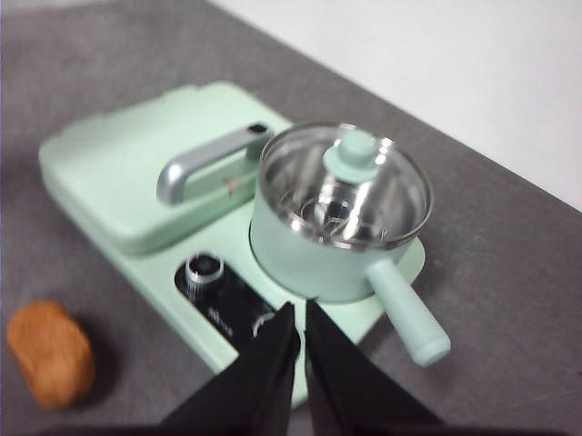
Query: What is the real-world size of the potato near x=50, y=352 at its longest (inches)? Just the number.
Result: 3.5
